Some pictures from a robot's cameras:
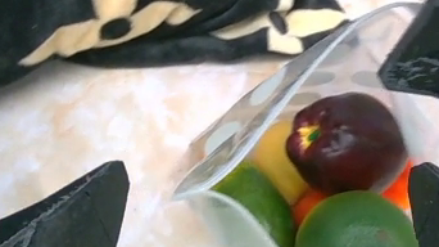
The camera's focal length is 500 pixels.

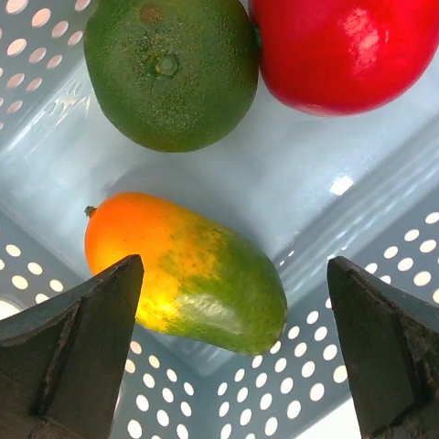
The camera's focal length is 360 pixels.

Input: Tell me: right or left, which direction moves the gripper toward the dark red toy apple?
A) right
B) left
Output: A) right
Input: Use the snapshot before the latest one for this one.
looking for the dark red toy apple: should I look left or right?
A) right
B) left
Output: A) right
